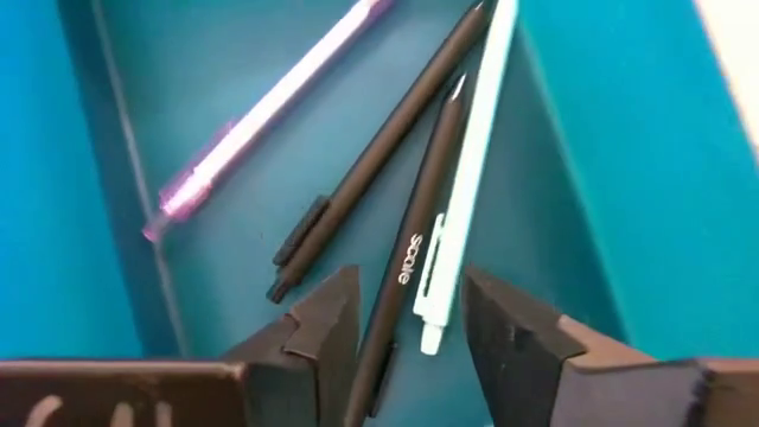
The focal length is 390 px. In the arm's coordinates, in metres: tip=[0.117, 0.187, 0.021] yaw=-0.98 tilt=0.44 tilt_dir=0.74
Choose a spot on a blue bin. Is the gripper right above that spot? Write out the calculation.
Blue bin: at (614, 225)
Going straight down, the gripper lands at: (415, 276)
Offset right in the picture: about 0.068 m
Offset up in the picture: about 0.017 m
Picture right, in the arm's axes = (cos(yaw), sin(yaw)) = (cos(-0.98), sin(-0.98)) = (0.557, -0.830)
Picture up, in the arm's axes = (-sin(yaw), cos(yaw)) = (0.830, 0.557)
Move = offset right * picture right + offset up * picture up = 0.068 * (0.557, -0.830) + 0.017 * (0.830, 0.557) = (0.052, -0.047) m
New position = tip + move = (0.117, 0.187) + (0.052, -0.047) = (0.169, 0.140) m
Length of the move = sqrt(0.052^2 + (-0.047)^2) = 0.070 m
Lined up (within 0.02 m)? 0.070 >= 0.02, so no
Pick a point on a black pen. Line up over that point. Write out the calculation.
Black pen: at (317, 227)
Going straight down, the gripper lands at: (415, 276)
Offset right in the picture: about -0.037 m
Offset up in the picture: about 0.018 m
Picture right, in the arm's axes = (cos(yaw), sin(yaw)) = (cos(-0.98), sin(-0.98)) = (0.557, -0.830)
Picture up, in the arm's axes = (-sin(yaw), cos(yaw)) = (0.830, 0.557)
Move = offset right * picture right + offset up * picture up = -0.037 * (0.557, -0.830) + 0.018 * (0.830, 0.557) = (-0.006, 0.041) m
New position = tip + move = (0.117, 0.187) + (-0.006, 0.041) = (0.111, 0.228) m
Length of the move = sqrt((-0.006)^2 + 0.041^2) = 0.041 m
Lined up already (within 0.02 m)? 0.041 >= 0.02, so no
